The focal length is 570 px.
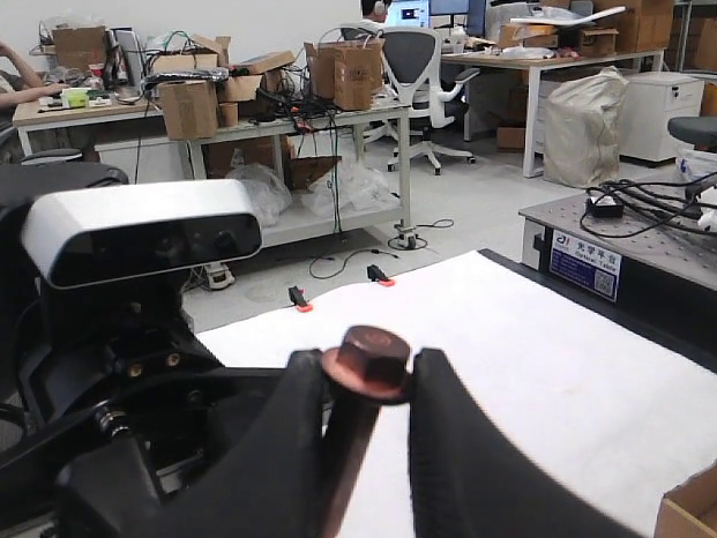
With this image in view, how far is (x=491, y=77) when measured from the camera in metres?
4.73

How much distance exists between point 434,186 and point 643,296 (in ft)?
10.63

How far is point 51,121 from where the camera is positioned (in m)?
2.61

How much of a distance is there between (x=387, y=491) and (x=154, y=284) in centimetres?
33.2

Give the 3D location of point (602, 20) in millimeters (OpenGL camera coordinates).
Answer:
(1754, 1792, -3988)

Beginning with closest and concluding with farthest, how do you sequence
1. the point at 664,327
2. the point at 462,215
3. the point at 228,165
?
1. the point at 664,327
2. the point at 228,165
3. the point at 462,215

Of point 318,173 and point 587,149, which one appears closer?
point 318,173

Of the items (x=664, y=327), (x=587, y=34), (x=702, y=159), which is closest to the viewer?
(x=664, y=327)

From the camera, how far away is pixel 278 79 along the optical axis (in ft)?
9.07

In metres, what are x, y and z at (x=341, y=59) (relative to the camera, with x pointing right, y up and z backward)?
(-0.082, 0.991, -2.629)

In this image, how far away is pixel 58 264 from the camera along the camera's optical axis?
0.17 m

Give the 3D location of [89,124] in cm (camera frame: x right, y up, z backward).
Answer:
(-133.8, 72.2, -280.9)

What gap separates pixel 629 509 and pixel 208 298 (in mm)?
2295

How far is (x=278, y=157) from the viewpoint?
10.426ft

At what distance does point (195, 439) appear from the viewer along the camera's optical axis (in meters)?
0.19

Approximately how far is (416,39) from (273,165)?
1.35m

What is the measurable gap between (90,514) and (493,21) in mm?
5005

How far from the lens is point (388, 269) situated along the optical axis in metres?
2.72

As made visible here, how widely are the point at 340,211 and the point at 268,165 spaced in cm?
59.8

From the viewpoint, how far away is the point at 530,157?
3.97 meters

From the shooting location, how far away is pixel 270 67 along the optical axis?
2712 mm
